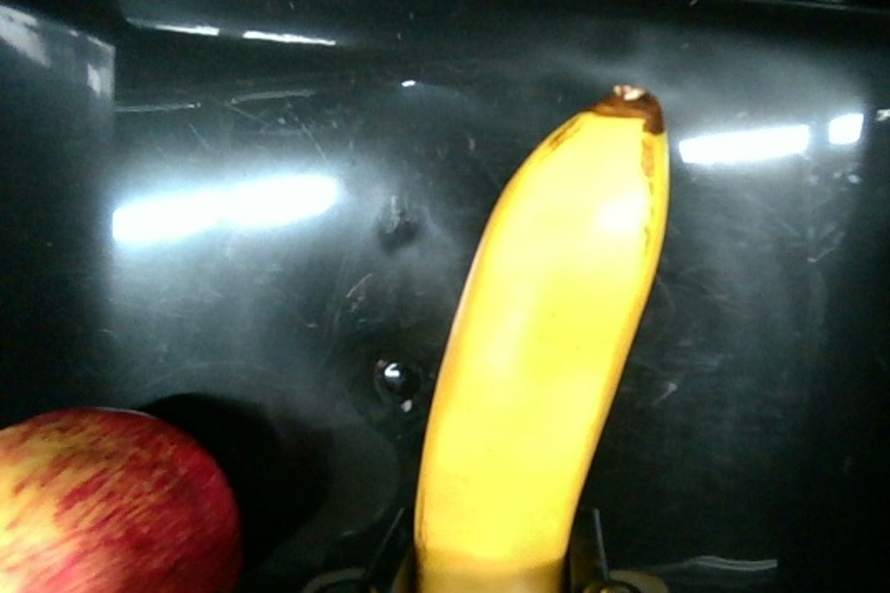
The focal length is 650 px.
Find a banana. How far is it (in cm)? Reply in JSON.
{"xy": [542, 419], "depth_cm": 12.4}
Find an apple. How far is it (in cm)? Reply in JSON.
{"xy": [100, 550], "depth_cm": 12.6}
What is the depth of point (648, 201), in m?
0.120
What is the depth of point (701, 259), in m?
0.169
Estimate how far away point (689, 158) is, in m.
0.166
